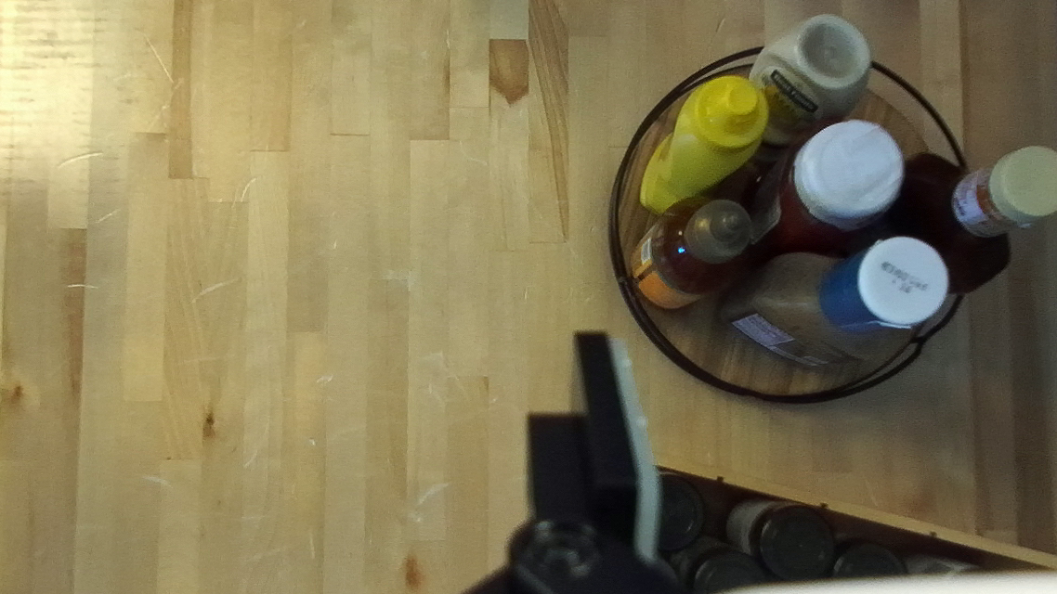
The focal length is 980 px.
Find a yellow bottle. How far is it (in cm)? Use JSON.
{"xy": [721, 120], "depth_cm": 52.2}
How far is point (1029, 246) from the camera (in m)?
0.691
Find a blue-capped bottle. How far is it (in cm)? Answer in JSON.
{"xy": [827, 311], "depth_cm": 51.0}
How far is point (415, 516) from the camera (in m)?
0.672
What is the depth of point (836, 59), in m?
0.533
